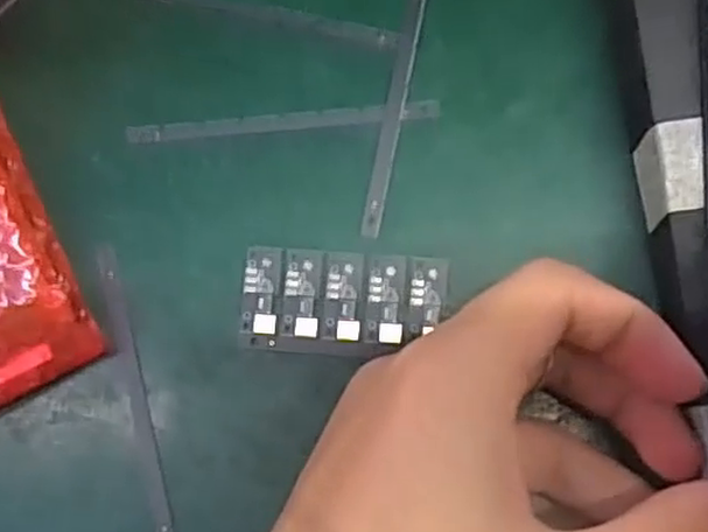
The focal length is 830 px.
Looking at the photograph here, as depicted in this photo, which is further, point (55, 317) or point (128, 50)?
point (128, 50)

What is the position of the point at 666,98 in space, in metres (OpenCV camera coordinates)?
(0.083, -0.044, 0.223)

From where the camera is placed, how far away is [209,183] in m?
0.250

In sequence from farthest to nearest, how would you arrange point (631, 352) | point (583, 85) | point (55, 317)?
point (583, 85), point (55, 317), point (631, 352)

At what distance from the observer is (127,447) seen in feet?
0.774

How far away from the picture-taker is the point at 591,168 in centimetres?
24.3

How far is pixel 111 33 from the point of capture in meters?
0.261

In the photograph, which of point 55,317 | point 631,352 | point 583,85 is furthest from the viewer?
point 583,85

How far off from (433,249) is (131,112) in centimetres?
10.2

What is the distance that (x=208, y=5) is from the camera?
10.23 inches

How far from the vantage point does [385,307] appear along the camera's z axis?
237 millimetres

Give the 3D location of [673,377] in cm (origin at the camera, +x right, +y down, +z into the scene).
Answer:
(7.7, 2.7, 19.9)

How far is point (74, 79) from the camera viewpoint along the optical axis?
25.9 cm

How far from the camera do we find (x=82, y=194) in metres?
0.251

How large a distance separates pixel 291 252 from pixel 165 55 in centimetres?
7.5

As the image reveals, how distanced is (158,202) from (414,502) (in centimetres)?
13.1

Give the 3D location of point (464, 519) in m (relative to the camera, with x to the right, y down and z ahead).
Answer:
(0.022, 0.051, 0.163)

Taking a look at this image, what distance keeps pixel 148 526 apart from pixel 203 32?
14.9 centimetres

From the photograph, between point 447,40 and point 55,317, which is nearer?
point 55,317

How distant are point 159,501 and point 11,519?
43 millimetres

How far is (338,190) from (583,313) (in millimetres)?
84

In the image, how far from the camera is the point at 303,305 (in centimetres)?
23.9

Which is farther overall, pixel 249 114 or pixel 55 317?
pixel 249 114
